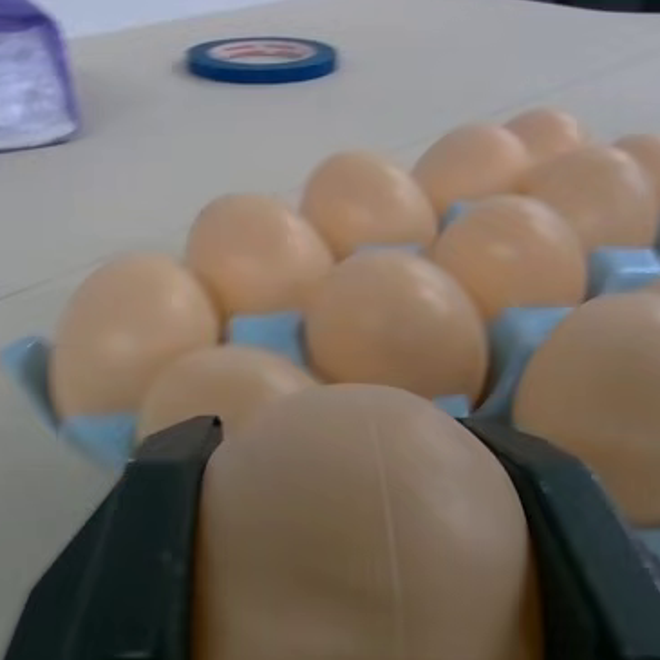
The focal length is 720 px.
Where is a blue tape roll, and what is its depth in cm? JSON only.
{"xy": [261, 55], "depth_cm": 54.2}
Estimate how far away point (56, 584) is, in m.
0.065
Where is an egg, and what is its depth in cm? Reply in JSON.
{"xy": [362, 610], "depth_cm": 6.4}
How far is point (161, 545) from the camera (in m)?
0.066
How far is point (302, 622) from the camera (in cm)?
6.5
